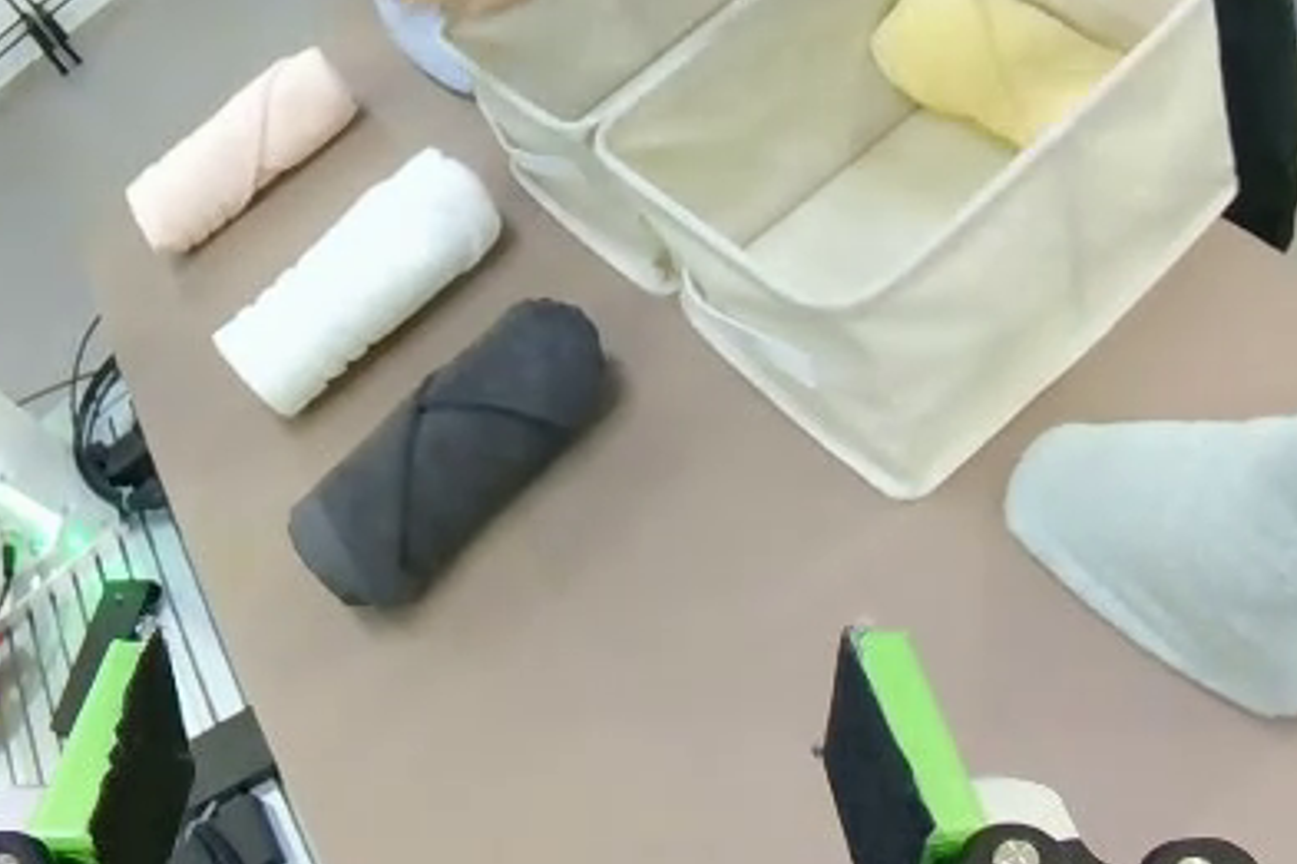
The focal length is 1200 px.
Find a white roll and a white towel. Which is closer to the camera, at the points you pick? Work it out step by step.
White roll: at (425, 223), depth ≈ 80.0 cm
White towel: at (1225, 541), depth ≈ 35.7 cm
Depths: 35.7 < 80.0
Answer: white towel
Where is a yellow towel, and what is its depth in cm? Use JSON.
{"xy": [967, 51], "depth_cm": 64.9}
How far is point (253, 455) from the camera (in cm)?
84.0
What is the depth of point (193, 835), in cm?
80.4
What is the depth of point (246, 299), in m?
0.968
